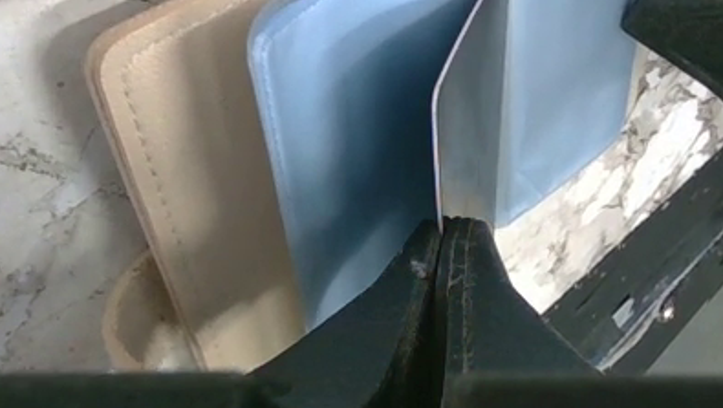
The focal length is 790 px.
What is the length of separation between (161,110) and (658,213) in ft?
0.818

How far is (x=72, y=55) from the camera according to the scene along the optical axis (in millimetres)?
113

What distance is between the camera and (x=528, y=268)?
0.819 ft

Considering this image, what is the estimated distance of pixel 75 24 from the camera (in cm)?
11.1

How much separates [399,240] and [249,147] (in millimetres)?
45

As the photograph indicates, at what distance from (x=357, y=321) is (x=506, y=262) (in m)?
0.147

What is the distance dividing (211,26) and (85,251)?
0.040 meters

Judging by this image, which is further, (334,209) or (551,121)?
(551,121)

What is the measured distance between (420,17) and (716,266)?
0.341 meters

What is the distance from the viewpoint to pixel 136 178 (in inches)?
4.93

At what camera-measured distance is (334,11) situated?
126mm

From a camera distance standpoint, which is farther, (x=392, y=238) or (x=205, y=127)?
(x=392, y=238)

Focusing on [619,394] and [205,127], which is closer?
[619,394]

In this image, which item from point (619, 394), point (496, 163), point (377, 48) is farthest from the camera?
point (496, 163)

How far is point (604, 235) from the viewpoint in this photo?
0.946 feet

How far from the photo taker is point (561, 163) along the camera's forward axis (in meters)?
0.213

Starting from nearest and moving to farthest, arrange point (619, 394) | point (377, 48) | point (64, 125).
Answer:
point (619, 394) → point (64, 125) → point (377, 48)

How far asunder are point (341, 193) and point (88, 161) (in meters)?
0.044

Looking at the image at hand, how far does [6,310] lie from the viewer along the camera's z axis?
0.125 meters

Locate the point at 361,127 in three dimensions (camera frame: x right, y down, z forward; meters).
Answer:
(0.000, -0.014, 0.143)

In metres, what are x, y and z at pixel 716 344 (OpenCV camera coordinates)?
(0.242, 0.097, 0.519)

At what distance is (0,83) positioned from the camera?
0.355ft

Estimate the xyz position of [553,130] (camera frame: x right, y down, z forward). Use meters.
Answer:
(0.050, -0.019, 0.202)
